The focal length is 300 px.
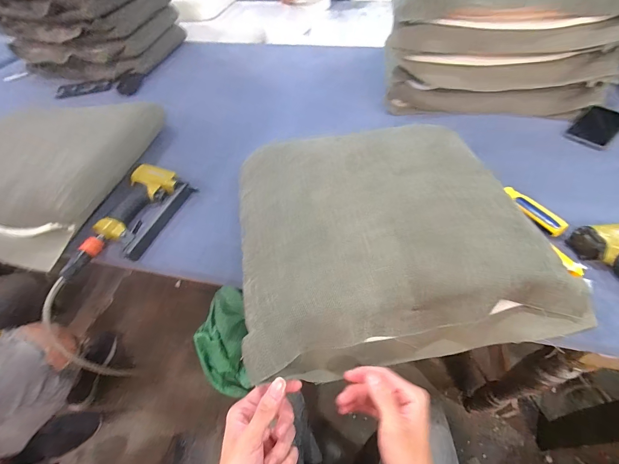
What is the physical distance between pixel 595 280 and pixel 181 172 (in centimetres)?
74.8

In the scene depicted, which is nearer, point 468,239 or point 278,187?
point 468,239

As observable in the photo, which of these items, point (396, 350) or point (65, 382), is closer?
point (396, 350)

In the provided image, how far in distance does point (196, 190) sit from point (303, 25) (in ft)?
5.528

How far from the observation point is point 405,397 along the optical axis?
13.11 inches

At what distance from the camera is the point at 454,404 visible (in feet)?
3.493

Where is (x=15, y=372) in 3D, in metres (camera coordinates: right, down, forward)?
(-0.515, 0.246, 0.524)

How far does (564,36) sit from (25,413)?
1313 mm

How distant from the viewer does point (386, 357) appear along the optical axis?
0.435 metres

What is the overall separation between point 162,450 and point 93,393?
0.379 m

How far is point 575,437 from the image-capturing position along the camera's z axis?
0.840 meters

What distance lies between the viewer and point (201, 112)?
0.803m

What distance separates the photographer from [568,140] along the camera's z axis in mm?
680

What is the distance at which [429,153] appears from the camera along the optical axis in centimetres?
56.0

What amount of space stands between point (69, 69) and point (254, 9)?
147.4cm

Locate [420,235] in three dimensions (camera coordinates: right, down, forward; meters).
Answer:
(0.163, 0.005, 0.441)

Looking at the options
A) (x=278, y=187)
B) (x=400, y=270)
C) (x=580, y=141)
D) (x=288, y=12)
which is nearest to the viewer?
(x=400, y=270)

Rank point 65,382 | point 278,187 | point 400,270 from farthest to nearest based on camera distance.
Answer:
point 65,382 > point 278,187 > point 400,270

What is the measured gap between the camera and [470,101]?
72.7 cm

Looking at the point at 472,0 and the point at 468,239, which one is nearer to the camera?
the point at 468,239

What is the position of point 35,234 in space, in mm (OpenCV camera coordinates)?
(-481, 4, 526)

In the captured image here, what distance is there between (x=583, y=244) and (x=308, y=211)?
0.438 m

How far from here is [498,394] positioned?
0.853 meters
